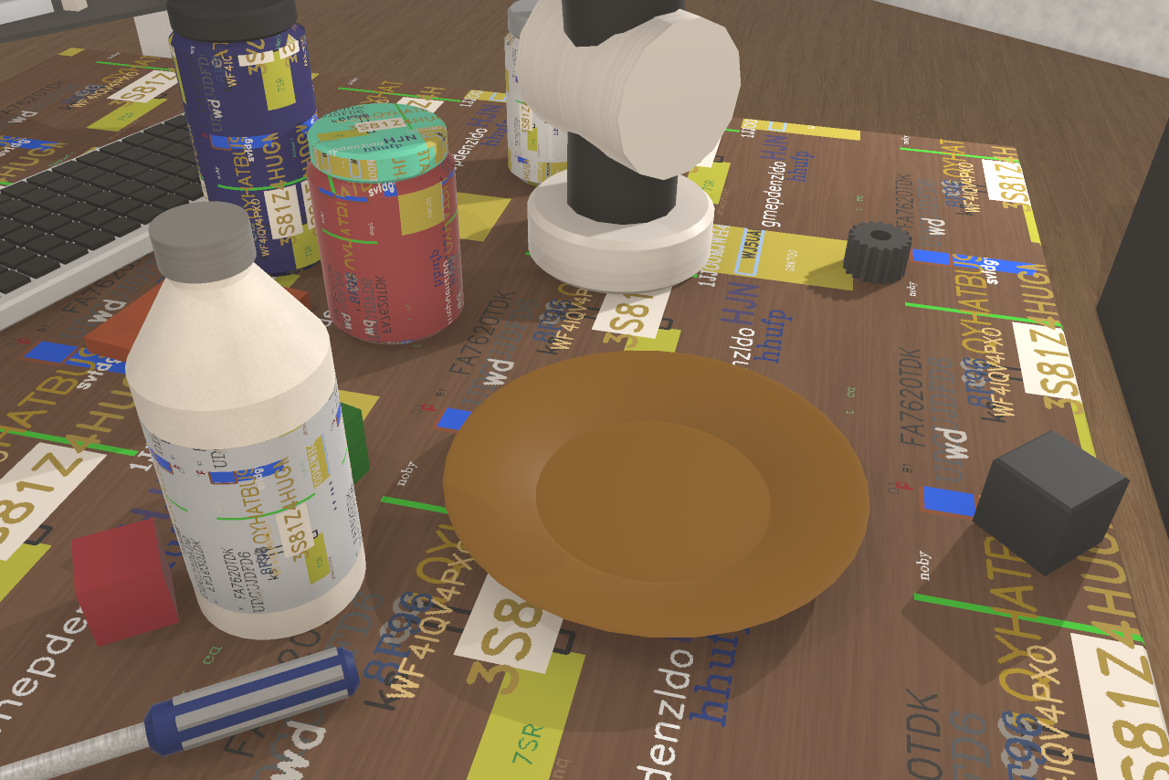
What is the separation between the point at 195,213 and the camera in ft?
1.046

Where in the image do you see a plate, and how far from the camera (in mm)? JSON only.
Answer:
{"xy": [656, 493], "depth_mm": 446}

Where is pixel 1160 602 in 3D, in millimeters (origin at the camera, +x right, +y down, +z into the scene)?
(793, 293, 1385)

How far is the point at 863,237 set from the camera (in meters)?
0.600

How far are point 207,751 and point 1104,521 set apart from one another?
0.360 meters

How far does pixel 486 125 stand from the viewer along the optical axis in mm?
785

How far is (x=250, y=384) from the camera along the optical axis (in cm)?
31.9

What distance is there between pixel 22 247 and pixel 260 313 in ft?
1.171

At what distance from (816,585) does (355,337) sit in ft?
0.941

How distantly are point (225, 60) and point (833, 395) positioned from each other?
35.4cm

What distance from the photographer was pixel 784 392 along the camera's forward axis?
484 millimetres

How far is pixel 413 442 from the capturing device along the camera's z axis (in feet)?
1.566

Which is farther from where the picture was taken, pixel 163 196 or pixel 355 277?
pixel 163 196

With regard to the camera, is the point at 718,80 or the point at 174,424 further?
the point at 718,80

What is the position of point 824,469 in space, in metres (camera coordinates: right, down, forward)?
(0.106, 0.035, 0.446)

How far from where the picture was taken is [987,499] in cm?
42.7

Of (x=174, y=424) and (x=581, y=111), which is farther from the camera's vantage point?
(x=581, y=111)

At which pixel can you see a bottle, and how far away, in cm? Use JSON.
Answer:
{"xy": [245, 431], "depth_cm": 32.4}

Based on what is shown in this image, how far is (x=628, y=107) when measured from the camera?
0.513 m
